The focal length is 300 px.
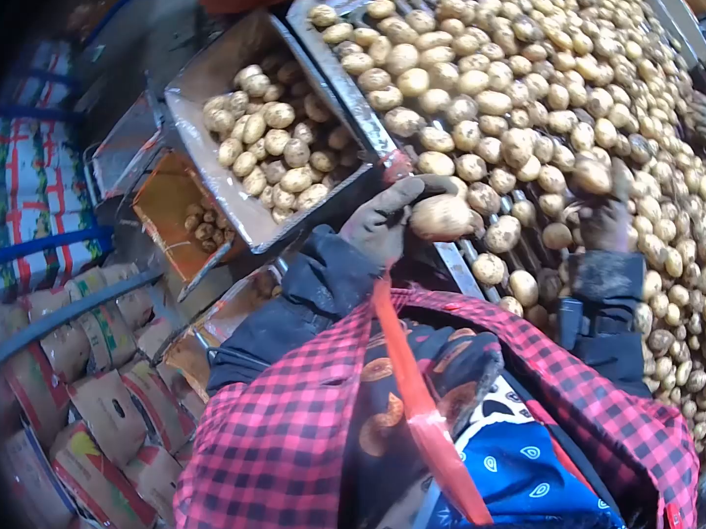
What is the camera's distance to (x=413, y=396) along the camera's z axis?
0.111 m

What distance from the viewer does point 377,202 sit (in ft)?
0.991

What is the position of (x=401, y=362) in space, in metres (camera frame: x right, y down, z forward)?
(0.021, 0.044, 0.129)

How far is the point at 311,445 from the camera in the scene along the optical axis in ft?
0.446

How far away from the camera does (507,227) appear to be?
0.410 metres

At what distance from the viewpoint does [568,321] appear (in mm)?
305

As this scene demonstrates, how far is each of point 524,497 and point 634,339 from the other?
0.332 m

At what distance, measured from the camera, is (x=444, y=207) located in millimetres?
294

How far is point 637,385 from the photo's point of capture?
0.237 m

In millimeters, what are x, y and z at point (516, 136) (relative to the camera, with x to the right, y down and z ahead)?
(223, -190, 358)

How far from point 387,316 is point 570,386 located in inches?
5.18

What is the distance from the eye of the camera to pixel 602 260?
270 mm

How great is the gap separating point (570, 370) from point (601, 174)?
0.245 metres

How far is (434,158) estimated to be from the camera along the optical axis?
1.367 feet

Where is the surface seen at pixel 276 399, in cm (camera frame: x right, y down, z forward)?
(-5.2, 8.3, 17.3)
